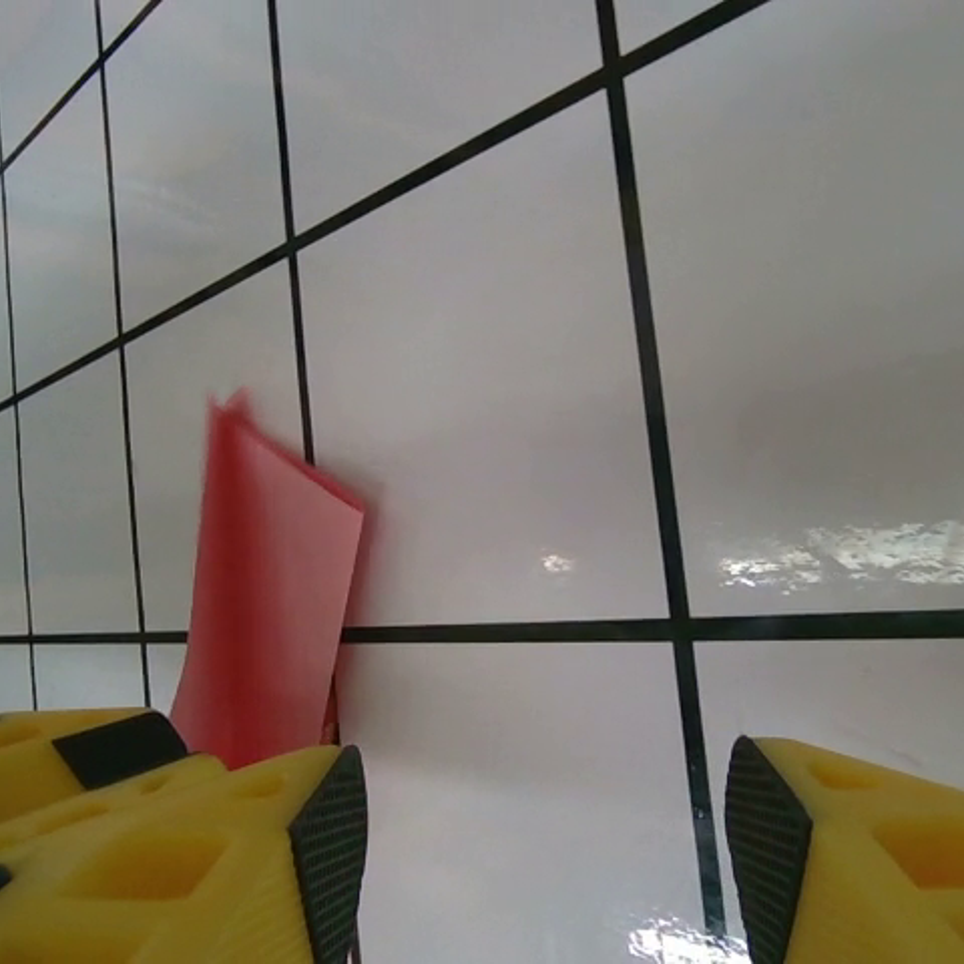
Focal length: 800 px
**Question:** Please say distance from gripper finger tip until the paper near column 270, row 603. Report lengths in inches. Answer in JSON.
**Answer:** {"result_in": 5.3}

